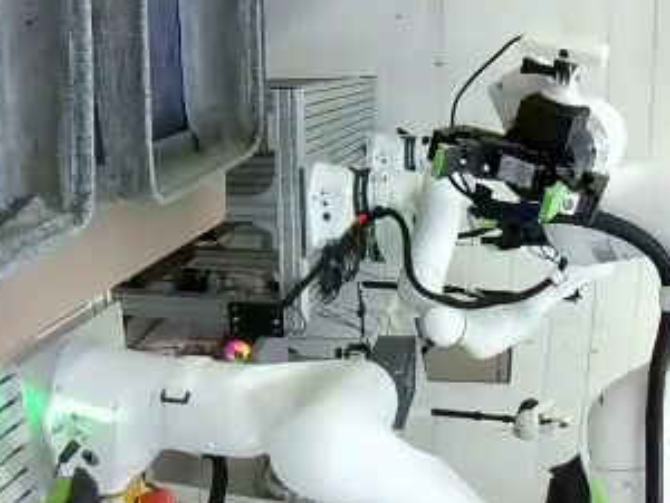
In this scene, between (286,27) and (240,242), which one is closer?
(240,242)

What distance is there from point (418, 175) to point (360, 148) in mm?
520

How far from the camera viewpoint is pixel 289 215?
6.416 feet

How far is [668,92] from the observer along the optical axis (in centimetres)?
332.5

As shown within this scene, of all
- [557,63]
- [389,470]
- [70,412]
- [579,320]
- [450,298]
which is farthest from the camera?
[579,320]

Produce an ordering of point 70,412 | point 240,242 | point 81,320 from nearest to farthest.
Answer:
1. point 70,412
2. point 81,320
3. point 240,242

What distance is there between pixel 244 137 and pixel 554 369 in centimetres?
304.8

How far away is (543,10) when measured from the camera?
3.40 m

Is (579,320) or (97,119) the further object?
(579,320)

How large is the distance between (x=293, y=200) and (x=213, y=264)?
0.80 metres

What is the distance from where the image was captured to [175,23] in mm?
868

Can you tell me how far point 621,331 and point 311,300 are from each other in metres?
1.97

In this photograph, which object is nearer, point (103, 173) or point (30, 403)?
point (103, 173)

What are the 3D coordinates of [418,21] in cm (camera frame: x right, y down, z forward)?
(38.4, -103.2, 354.0)

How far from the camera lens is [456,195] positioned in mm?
1967

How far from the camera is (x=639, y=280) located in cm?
346.3

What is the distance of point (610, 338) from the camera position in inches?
139.20

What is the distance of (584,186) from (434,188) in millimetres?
1317

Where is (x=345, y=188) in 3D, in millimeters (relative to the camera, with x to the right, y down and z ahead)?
(26, -157, 2034)

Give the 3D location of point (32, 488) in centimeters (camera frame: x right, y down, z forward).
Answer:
(-35.8, 28.2, 89.0)

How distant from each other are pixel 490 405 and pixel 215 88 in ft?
9.63

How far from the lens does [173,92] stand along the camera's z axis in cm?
88.0

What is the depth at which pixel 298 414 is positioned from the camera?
32.68 inches
